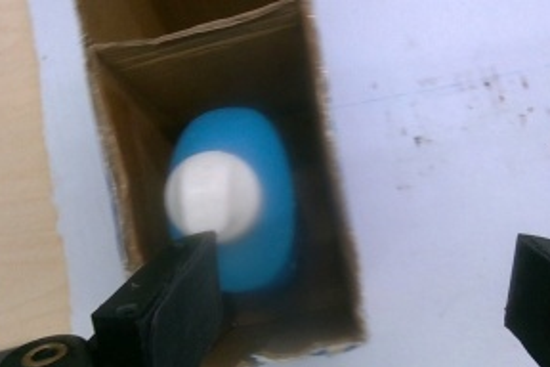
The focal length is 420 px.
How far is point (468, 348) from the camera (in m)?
0.335
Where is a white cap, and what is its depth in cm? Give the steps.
Pixel: (214, 197)
Edge pixels: (166, 183), (261, 206)
Span in the image = sqrt((261 - 166)^2 + (206 - 183)^2) = 98 px
Real span ≈ 3.4 cm
Distance from the camera = focal length * real span / span in the image = 420 * 3.4 / 98 = 14.6 cm
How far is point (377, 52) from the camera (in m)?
0.347
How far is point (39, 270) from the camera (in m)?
0.354
